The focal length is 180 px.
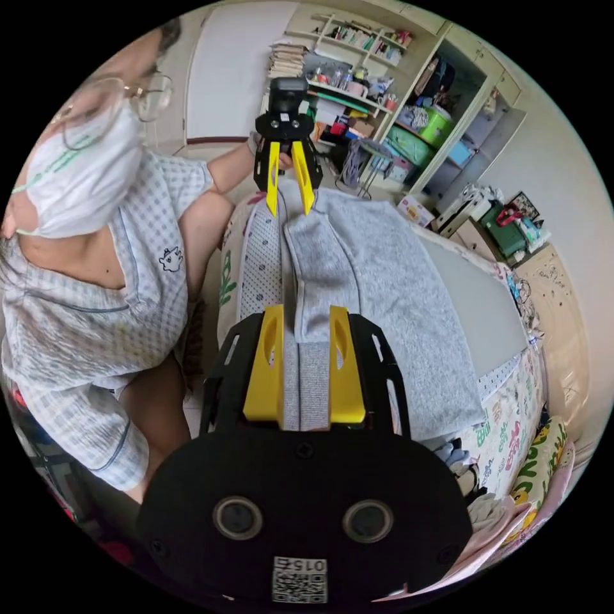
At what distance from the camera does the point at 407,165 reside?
1.692m

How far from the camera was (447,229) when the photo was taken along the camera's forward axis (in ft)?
5.232

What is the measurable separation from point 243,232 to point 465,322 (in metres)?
0.632

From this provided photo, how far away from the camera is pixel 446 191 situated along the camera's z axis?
1.850m

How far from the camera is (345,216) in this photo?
388mm

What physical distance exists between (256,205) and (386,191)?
238.5 cm

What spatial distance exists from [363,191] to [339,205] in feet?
5.929

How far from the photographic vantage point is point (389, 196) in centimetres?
189.6

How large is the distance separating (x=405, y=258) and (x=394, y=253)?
31 millimetres

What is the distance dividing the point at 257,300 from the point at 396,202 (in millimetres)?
2402

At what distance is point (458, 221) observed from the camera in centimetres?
142.8

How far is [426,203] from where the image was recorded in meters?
2.126

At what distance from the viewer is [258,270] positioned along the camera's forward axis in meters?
0.286

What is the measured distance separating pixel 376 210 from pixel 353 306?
37.4cm

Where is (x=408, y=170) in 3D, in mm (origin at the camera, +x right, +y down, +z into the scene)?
(1351, -1894, 1762)

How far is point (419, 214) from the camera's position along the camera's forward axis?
5.397 ft

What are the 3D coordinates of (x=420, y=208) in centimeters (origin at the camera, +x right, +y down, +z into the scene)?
(127.8, -116.9, 161.9)

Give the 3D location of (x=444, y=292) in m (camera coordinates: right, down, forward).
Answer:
(0.334, -0.045, 0.365)
